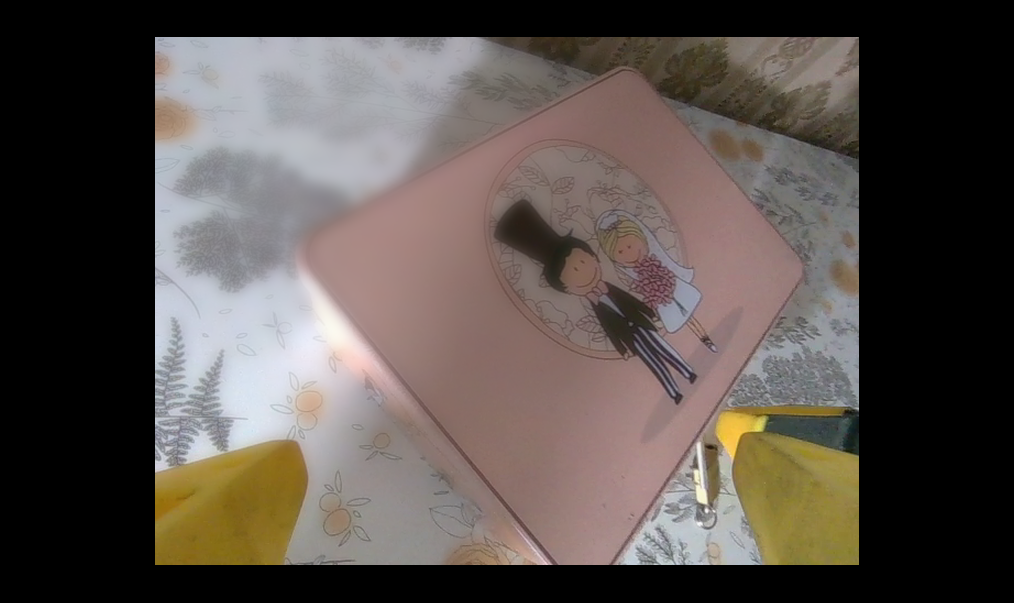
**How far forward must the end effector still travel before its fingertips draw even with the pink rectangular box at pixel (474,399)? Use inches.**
Around 2.5in

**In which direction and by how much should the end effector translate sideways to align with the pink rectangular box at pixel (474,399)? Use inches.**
0.6in to the left

